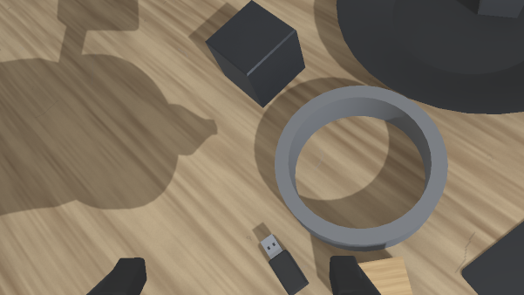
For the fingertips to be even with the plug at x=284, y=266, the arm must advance 83 mm.
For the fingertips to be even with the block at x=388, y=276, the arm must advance 60 mm.
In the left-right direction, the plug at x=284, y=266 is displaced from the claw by 16 mm to the right.
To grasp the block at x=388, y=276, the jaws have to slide right.
